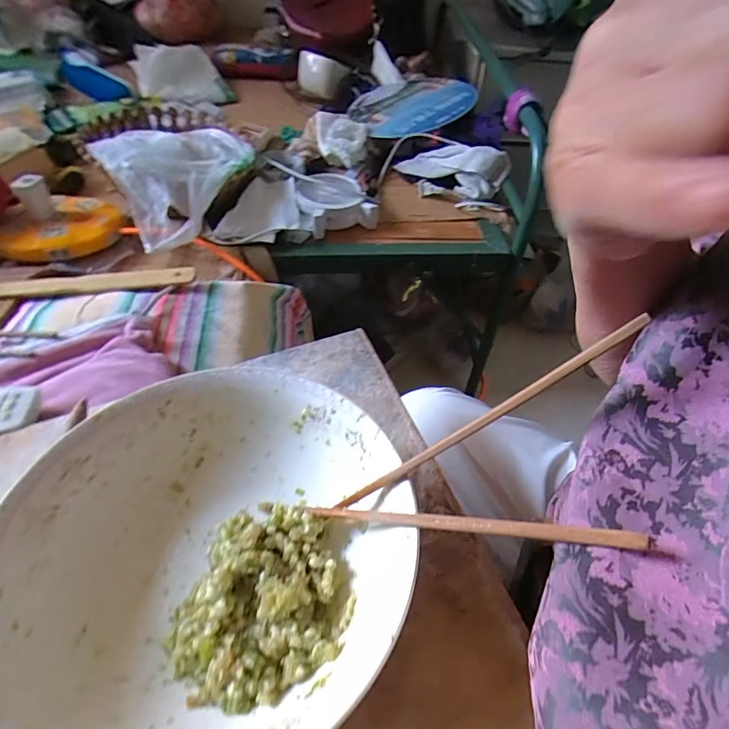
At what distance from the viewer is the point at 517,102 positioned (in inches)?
29.33

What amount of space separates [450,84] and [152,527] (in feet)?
3.45

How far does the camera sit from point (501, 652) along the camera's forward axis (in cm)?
24.9

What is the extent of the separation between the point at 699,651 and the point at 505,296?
1.16m

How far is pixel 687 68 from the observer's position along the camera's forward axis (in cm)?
10.4

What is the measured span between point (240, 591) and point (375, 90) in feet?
3.69

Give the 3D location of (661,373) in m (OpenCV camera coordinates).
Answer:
(0.142, 0.004, 0.203)

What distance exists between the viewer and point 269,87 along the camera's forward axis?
1168 millimetres

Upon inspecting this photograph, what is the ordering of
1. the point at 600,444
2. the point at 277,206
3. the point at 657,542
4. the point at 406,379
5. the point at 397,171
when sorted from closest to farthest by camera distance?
the point at 657,542 < the point at 600,444 < the point at 277,206 < the point at 397,171 < the point at 406,379

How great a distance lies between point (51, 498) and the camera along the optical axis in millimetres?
279

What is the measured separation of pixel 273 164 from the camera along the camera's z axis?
82.1 centimetres

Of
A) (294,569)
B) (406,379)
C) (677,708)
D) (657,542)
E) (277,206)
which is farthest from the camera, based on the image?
(406,379)

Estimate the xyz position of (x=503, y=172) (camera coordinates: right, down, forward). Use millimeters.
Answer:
(253, -340, 817)

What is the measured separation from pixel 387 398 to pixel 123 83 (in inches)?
43.60

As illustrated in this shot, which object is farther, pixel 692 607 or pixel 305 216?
pixel 305 216

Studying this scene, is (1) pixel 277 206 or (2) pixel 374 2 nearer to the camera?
(1) pixel 277 206

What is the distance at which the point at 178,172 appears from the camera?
2.371 feet

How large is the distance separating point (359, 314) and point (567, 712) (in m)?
1.01

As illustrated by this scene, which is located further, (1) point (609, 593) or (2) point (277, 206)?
(2) point (277, 206)

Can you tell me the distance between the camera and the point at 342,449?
29.8 cm

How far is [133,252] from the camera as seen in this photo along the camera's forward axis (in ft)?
2.32

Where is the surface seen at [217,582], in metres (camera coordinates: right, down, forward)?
(-0.078, 0.119, 0.248)

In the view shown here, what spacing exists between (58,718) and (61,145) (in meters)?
0.99
